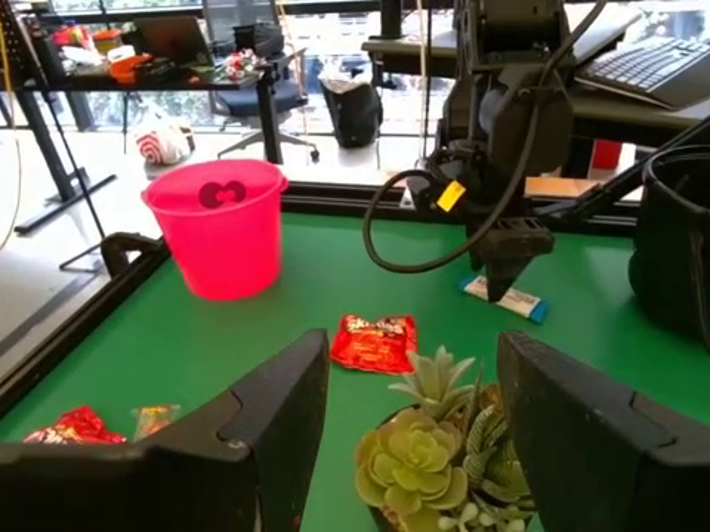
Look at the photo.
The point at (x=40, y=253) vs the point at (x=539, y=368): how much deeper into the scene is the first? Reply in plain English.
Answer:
2.3 m farther.
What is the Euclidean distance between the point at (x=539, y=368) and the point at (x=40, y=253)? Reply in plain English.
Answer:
About 2.8 m.
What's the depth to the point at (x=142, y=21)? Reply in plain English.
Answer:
It's 2.0 m away.
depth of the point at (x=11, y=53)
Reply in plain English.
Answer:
It's 1.9 m away.
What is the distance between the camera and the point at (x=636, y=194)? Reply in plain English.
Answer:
It's roughly 0.6 m from the lens.
